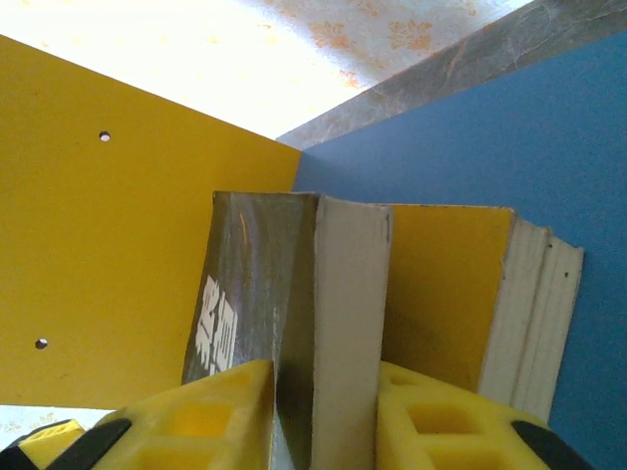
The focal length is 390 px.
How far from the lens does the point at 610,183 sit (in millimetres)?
95

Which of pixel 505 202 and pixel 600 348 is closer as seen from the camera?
pixel 600 348

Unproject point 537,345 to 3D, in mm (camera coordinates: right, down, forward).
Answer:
(54, 26, 92)

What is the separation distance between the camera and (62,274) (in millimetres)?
230

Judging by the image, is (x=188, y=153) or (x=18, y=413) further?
(x=18, y=413)

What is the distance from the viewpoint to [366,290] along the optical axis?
7.0cm

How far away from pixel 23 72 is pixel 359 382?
25.6 cm

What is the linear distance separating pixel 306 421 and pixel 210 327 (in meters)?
0.142

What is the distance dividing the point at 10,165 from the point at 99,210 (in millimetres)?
50

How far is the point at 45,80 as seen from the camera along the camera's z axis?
8.81 inches

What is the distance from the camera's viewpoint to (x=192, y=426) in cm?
7.2

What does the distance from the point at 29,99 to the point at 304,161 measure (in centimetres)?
17.0

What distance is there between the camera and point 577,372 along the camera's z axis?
0.092 metres

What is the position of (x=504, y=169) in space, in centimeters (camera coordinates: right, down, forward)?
(6.3, -2.1, 12.6)

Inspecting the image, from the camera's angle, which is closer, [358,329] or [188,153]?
[358,329]

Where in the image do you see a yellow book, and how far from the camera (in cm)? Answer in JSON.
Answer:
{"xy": [445, 285], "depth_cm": 9.5}

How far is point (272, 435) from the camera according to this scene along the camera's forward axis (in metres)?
0.085

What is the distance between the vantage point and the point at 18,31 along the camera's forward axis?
2.172ft
